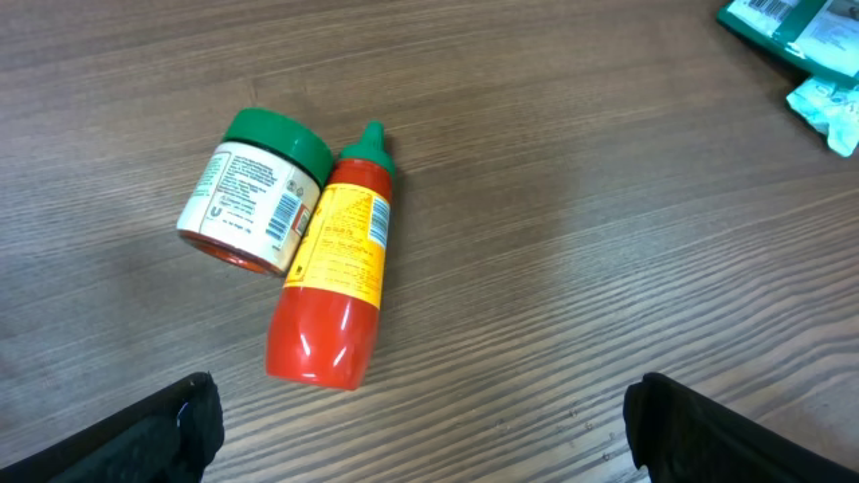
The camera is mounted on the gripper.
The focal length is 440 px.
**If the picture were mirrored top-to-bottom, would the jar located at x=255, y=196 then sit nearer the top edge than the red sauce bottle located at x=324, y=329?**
no

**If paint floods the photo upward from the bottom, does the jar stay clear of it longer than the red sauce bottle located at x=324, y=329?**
yes

